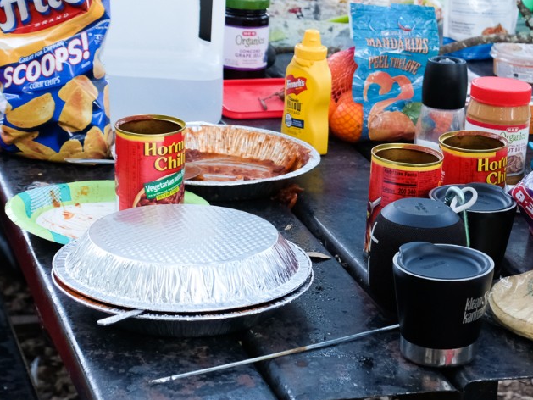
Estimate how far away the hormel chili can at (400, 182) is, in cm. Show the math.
Opposite edges: (376, 145), (367, 256)
Actual size ~ 14.2 cm
Size in pixels = sqrt((376 - 367)**2 + (256 - 145)**2) = 111 px
Focal length ~ 1100 px
Distance from the camera = focal length * actual size / size in pixels = 1100 * 14.2 / 111 = 140.7 cm
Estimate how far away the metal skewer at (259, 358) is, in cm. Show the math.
Opposite edges: (152, 384), (398, 327)
Actual size ~ 27.2 cm
Size in pixels = sqrt((398 - 152)**2 + (384 - 327)**2) = 253 px
Distance from the camera = focal length * actual size / size in pixels = 1100 * 27.2 / 253 = 118.3 cm
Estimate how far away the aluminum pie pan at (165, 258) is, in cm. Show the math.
Opposite edges: (52, 261), (311, 261)
Actual size ~ 29.6 cm
Size in pixels = 311 - 52 = 259 px
Distance from the camera = focal length * actual size / size in pixels = 1100 * 29.6 / 259 = 125.7 cm
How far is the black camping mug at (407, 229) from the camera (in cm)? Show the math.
Opposite edges: (372, 296), (459, 215)
Actual size ~ 13.6 cm
Size in pixels = sqrt((459 - 372)**2 + (296 - 215)**2) = 119 px
Distance from the camera = focal length * actual size / size in pixels = 1100 * 13.6 / 119 = 125.7 cm
